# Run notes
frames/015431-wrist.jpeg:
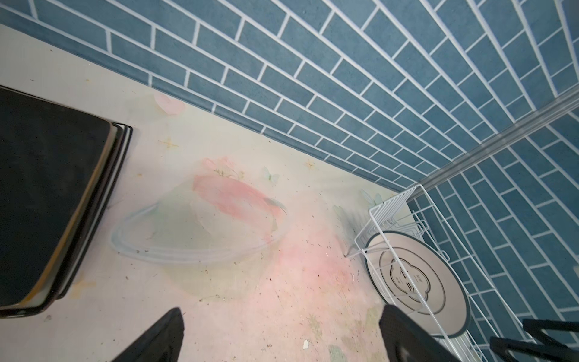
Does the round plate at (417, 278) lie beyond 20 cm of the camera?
Yes.

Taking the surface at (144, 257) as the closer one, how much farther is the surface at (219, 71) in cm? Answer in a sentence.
Taking the surface at (144, 257) as the reference, the surface at (219, 71) is farther away by 15.0 cm.

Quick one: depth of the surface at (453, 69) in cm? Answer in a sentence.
The picture puts the surface at (453, 69) at a depth of 43.8 cm.

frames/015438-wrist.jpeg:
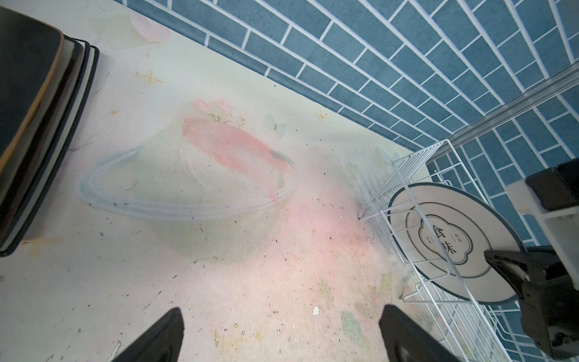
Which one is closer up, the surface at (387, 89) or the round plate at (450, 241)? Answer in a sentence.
Looking at the surface at (387, 89) and the round plate at (450, 241), what sits nearer the lens is the round plate at (450, 241).

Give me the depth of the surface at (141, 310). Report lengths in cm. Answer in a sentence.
The depth of the surface at (141, 310) is 18.3 cm.

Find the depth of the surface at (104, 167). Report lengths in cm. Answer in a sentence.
The surface at (104, 167) lies at roughly 21.1 cm from the camera.

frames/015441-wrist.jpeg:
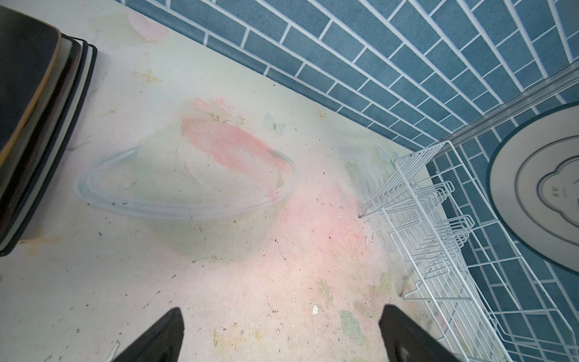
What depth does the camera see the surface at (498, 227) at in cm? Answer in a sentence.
The depth of the surface at (498, 227) is 55.0 cm.

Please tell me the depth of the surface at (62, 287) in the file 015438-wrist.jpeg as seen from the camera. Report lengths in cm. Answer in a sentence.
From where the picture was taken, the surface at (62, 287) in the file 015438-wrist.jpeg is about 16.4 cm away.

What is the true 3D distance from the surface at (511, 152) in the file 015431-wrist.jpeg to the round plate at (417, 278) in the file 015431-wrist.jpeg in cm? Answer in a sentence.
The 3D distance between the surface at (511, 152) in the file 015431-wrist.jpeg and the round plate at (417, 278) in the file 015431-wrist.jpeg comes to 55.2 cm.

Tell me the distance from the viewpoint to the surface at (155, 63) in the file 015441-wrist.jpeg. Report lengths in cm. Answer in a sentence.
The surface at (155, 63) in the file 015441-wrist.jpeg is at a depth of 29.1 cm.

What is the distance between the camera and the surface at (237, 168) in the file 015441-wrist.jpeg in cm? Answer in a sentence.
Relative to the camera, the surface at (237, 168) in the file 015441-wrist.jpeg sits at a depth of 29.3 cm.

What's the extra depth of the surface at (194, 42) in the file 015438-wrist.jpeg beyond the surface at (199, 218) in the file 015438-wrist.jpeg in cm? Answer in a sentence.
The surface at (194, 42) in the file 015438-wrist.jpeg sits deeper in the scene than the surface at (199, 218) in the file 015438-wrist.jpeg, by 10.5 cm.

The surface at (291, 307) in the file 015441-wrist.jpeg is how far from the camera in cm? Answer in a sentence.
Measured from the camera, the surface at (291, 307) in the file 015441-wrist.jpeg is 25.4 cm away.

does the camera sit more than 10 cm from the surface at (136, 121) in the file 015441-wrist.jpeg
Yes.

